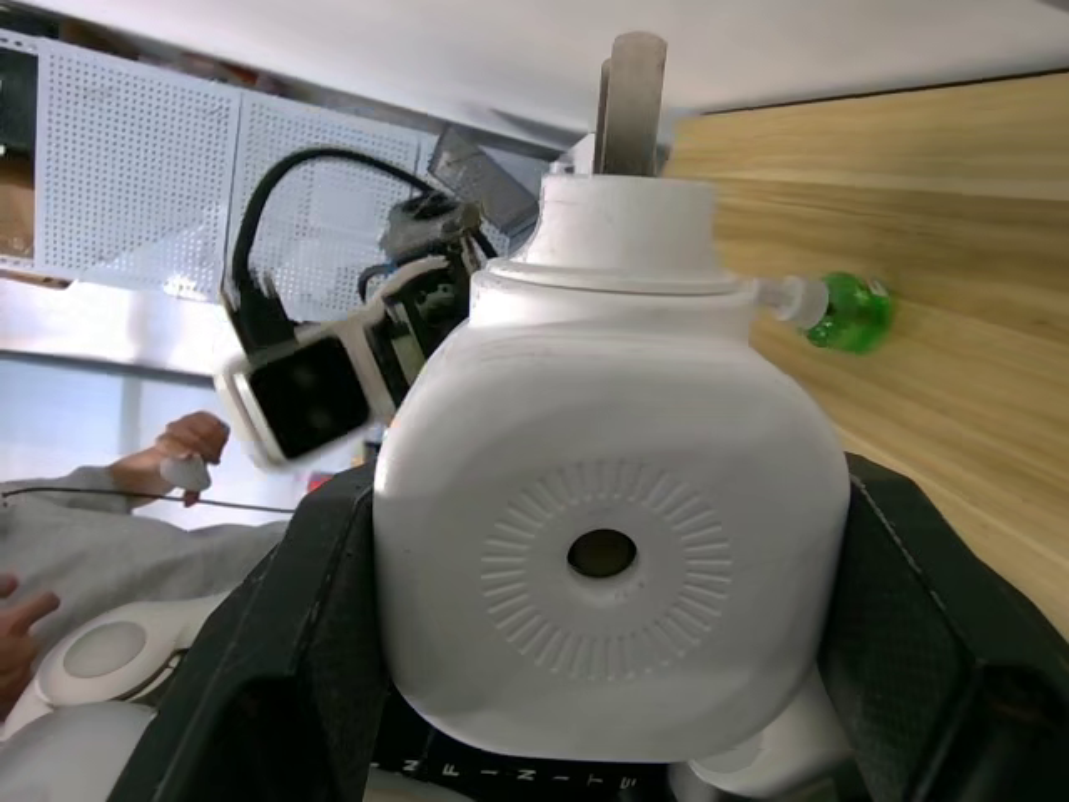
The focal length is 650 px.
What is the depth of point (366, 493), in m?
0.081
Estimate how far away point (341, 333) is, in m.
0.256
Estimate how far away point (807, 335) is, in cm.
37.7
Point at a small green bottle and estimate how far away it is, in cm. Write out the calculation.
Location: (856, 324)
Opposite edges: (842, 350), (859, 277)
Size in pixels = sqrt((859 - 842)**2 + (350 - 277)**2) = 75 px
Real size ~ 4.2 cm
Distance = focal length * real size / size in pixels = 650 * 4.2 / 75 = 36.4 cm
